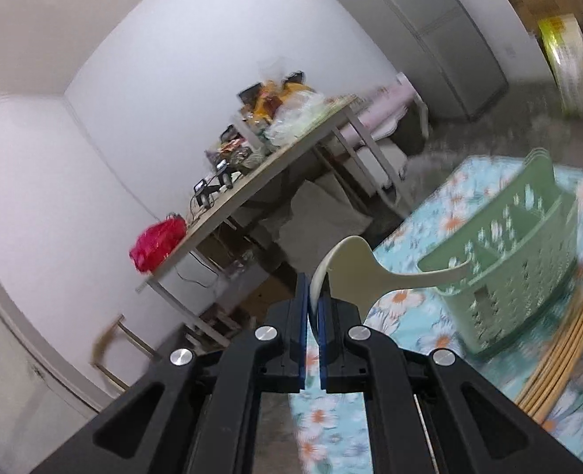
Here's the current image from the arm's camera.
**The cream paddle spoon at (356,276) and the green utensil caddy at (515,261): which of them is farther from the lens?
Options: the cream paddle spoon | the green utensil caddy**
the green utensil caddy

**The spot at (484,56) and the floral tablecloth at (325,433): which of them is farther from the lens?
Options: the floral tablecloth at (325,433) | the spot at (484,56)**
the spot at (484,56)

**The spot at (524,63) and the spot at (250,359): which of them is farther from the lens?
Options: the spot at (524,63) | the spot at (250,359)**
the spot at (524,63)

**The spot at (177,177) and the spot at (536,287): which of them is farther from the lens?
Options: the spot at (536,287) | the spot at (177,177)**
the spot at (177,177)

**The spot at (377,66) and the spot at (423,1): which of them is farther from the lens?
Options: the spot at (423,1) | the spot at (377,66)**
the spot at (377,66)

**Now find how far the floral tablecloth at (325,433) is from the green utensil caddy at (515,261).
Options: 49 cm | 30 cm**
30 cm

